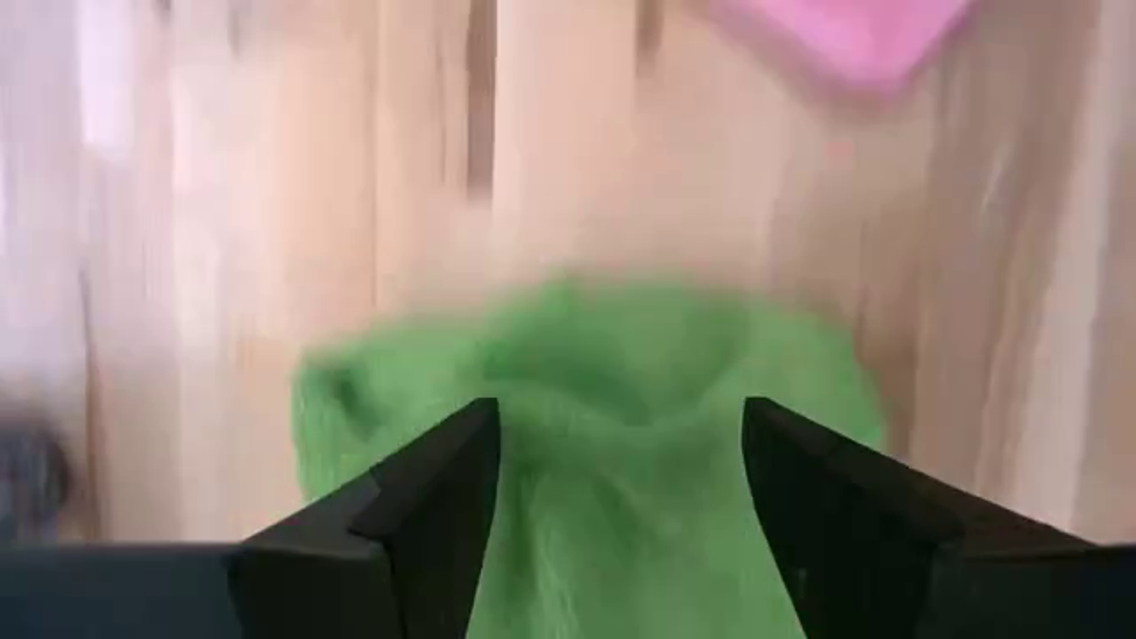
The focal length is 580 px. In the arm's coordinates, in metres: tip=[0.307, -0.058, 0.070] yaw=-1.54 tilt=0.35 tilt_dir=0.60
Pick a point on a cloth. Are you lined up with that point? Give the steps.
Cloth: pixel (604, 409)
Going straight down, the gripper lands at: (651, 372)
Offset right in the image ~ -0.015 m
Offset up in the image ~ -0.013 m
Image right, in the arm's axes = (cos(yaw), sin(yaw)) = (cos(-1.54), sin(-1.54)) = (0.031, -1.000)
Image up, in the arm's axes = (-sin(yaw), cos(yaw)) = (1.000, 0.031)
Move = offset right * image right + offset up * image up = -0.015 * (0.031, -1.000) + (-0.013) * (1.000, 0.031) = (-0.013, 0.015) m
Target = tip + move = (0.307, -0.058) + (-0.013, 0.015) = (0.294, -0.043) m
Distance to move = sqrt((-0.013)**2 + 0.015**2) = 0.01985 m
Lined up (within 0.02 m)? 0.01985 < 0.02, so yes
